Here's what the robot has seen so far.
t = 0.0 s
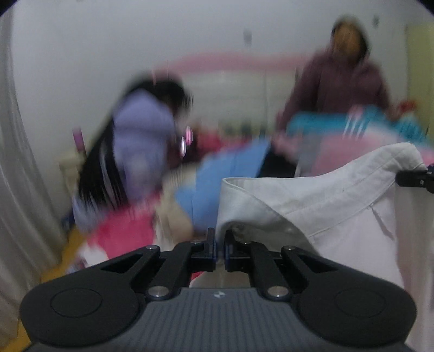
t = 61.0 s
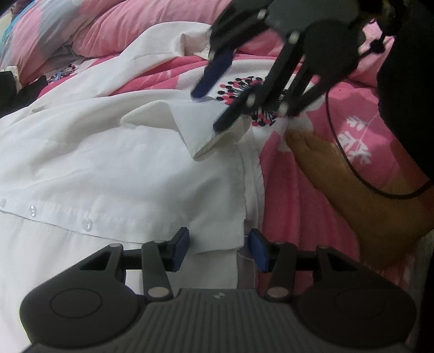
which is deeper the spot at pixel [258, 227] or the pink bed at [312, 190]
the pink bed at [312, 190]
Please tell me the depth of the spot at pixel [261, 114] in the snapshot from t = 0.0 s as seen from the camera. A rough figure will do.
approx. 1.2 m
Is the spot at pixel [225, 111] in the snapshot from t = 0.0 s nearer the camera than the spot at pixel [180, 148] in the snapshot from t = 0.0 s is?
nope
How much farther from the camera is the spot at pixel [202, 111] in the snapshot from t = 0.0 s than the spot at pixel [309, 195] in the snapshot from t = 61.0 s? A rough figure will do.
1.0 m
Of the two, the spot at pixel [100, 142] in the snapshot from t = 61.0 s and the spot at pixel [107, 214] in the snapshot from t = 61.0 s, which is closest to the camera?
the spot at pixel [107, 214] in the snapshot from t = 61.0 s
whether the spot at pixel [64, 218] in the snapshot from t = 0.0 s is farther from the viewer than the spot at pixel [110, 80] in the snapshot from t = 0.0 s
yep
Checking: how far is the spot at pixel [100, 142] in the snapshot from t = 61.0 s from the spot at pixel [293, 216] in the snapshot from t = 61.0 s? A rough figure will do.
approx. 0.2 m
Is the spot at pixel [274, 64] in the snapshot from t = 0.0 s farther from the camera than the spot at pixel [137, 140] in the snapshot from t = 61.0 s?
yep
